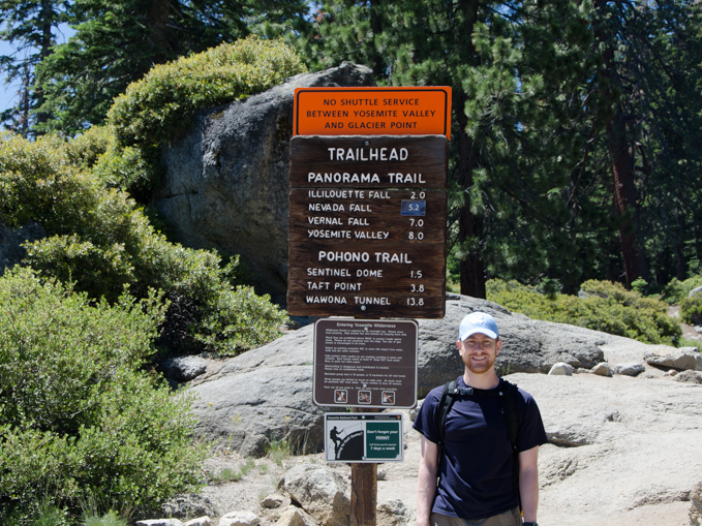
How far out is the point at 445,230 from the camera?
11.5 feet

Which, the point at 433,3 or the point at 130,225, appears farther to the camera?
the point at 433,3

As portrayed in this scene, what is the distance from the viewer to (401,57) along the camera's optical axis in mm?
11482

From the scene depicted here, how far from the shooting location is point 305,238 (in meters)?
3.59

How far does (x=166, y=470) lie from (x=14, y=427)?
3.64 ft

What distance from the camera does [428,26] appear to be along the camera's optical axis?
12552 millimetres

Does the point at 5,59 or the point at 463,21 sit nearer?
the point at 463,21

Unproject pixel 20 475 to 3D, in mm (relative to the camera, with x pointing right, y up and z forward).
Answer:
(-1981, -1275, 3665)

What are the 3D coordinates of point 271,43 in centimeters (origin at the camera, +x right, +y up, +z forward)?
(-164, 452, 1268)

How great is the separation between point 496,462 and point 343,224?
60.6 inches

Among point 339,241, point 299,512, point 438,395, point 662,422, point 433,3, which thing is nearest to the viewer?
point 438,395

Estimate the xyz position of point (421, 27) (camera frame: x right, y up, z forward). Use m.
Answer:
(1.39, 4.67, 12.24)

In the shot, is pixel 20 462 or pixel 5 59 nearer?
pixel 20 462

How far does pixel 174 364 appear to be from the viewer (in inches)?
302

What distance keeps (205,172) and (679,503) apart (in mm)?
8610

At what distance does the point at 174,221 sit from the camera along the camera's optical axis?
36.7 ft

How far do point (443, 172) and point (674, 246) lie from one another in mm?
20580

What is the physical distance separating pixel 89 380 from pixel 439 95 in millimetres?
3445

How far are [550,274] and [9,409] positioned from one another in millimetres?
22778

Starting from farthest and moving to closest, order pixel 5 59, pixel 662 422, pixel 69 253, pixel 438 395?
pixel 5 59, pixel 69 253, pixel 662 422, pixel 438 395

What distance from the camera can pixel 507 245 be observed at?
11499mm

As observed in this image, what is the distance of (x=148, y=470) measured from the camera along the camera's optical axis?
4100 mm

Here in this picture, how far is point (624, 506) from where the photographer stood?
439 centimetres
